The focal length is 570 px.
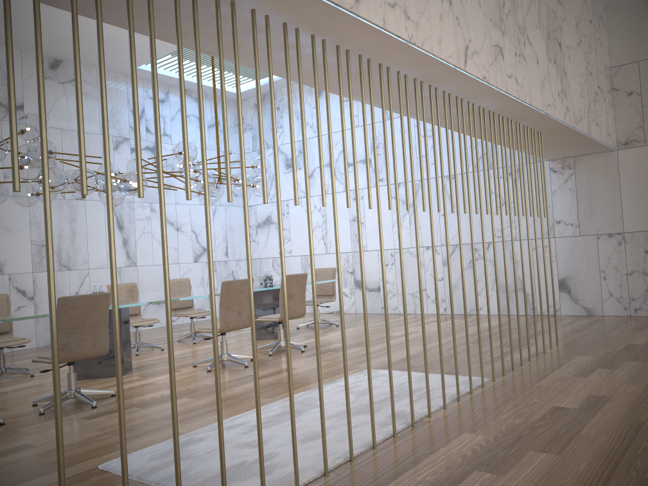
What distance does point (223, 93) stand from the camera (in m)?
2.67

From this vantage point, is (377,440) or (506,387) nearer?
(377,440)

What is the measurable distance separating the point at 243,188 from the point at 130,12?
2.92 ft

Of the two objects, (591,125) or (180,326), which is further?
(180,326)

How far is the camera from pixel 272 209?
12.9 meters

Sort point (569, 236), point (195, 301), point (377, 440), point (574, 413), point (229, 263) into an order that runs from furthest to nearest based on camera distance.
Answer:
point (229, 263)
point (195, 301)
point (569, 236)
point (574, 413)
point (377, 440)

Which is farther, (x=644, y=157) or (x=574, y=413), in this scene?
(x=644, y=157)

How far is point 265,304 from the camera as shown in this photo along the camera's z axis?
859cm

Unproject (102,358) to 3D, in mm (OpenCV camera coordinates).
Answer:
(-2475, 1288, 6368)

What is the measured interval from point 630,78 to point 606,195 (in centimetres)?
176

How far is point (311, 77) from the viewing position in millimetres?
4175

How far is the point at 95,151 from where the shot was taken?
10.5 metres

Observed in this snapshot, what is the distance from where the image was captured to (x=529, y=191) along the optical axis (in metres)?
6.07

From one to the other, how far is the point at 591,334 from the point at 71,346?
5.93 metres

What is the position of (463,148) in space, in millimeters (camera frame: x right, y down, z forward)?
(2469, -1667, 10085)

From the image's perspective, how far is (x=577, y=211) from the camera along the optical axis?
8.94 meters

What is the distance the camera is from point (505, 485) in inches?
110

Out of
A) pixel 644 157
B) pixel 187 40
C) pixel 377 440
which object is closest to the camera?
pixel 187 40

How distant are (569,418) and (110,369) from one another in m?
4.78

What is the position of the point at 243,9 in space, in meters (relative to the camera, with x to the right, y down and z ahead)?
(-0.42, -1.22, 2.98)

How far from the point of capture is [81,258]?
10.2 metres

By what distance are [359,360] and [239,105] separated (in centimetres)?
420

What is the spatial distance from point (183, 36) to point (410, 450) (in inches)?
109
